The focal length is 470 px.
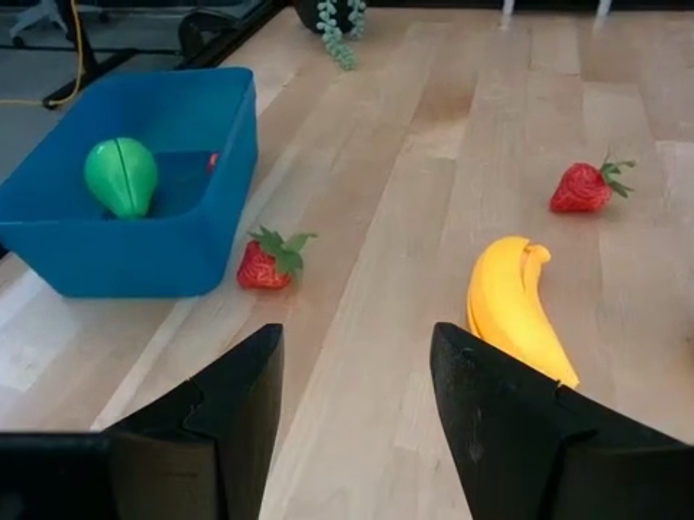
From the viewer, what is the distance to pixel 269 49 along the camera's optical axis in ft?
1.825

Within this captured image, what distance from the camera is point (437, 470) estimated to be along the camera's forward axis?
19.5 cm

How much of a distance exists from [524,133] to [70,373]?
1.204 feet

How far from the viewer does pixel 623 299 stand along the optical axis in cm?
26.1

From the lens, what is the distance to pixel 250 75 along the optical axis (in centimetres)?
34.5

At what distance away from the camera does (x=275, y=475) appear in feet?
0.636

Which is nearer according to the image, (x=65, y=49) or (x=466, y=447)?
(x=466, y=447)

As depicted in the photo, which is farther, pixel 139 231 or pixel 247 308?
pixel 247 308

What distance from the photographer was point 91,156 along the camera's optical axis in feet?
1.011

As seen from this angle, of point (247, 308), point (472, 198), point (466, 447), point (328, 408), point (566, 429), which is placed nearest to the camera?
point (566, 429)

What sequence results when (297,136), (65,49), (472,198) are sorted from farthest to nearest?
(65,49) > (297,136) > (472,198)

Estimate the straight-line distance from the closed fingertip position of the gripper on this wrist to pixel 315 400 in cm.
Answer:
12.0

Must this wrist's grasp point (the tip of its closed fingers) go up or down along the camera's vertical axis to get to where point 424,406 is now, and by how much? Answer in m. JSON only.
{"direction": "down", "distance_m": 0.047}

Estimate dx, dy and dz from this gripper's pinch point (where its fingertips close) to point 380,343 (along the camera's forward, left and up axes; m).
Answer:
(0.134, -0.014, -0.023)

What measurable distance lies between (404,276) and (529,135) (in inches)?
7.65

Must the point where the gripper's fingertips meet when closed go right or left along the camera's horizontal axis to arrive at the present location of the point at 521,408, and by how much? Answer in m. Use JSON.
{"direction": "right", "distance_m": 0.022}

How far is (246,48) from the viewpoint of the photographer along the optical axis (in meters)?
0.565

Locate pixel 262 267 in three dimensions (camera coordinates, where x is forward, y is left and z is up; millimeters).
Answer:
(261, 48, -4)

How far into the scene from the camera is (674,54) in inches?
19.03

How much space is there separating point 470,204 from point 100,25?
152.99 inches

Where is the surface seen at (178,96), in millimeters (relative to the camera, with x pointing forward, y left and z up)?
(364, 134, 131)

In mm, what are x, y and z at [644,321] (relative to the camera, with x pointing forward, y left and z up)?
(249, -153, -32)

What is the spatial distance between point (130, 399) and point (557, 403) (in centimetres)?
20.9

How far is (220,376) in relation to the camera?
76mm

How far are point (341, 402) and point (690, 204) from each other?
26.8 centimetres

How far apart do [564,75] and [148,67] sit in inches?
109.49
